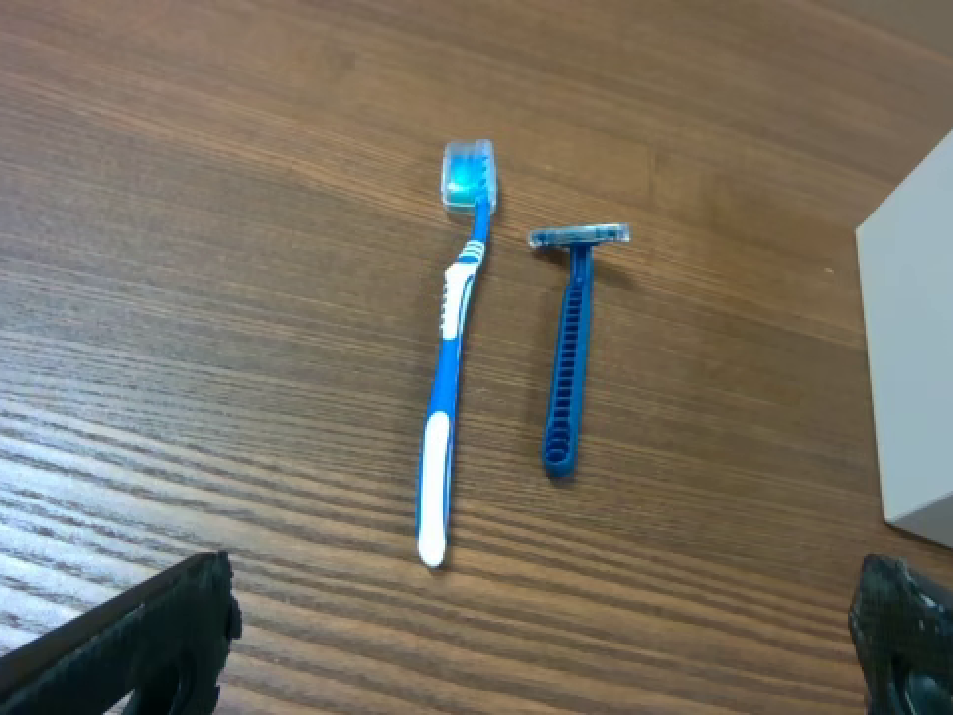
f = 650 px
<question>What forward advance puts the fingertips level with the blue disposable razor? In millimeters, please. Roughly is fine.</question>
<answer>158</answer>
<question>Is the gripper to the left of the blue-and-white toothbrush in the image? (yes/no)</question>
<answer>no</answer>
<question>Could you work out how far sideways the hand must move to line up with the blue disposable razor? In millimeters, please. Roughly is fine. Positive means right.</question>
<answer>8</answer>
